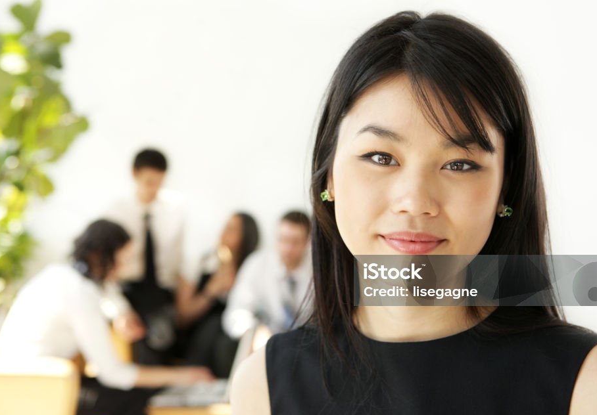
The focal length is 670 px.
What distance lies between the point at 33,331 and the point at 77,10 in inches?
106

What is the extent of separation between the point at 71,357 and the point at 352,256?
2038 millimetres

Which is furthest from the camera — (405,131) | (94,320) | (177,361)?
(177,361)

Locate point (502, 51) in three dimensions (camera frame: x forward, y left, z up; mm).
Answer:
(727, -222, 170)

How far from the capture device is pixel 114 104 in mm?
4414

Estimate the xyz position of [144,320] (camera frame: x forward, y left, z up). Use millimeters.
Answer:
(3654, 847, -620)

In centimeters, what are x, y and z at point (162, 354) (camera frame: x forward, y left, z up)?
(361, 74, -80)

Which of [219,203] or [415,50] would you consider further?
[219,203]

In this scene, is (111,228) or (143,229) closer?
(111,228)

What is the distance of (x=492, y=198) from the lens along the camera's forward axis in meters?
0.70

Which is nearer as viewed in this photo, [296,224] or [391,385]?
[391,385]

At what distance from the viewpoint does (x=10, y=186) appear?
3.39 m

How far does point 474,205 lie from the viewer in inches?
26.7

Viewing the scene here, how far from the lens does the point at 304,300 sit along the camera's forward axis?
36.5 inches

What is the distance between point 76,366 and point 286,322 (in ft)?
3.21

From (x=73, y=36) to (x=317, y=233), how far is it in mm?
4018

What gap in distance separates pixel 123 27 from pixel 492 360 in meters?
4.14

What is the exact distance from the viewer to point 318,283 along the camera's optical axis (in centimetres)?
88

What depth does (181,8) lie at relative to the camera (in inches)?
172

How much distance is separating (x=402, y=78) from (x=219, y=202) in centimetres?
372

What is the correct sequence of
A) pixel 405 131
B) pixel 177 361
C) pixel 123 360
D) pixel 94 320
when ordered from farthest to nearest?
pixel 177 361, pixel 123 360, pixel 94 320, pixel 405 131

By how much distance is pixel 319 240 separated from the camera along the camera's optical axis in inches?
34.9

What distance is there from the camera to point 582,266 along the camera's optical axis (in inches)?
29.8
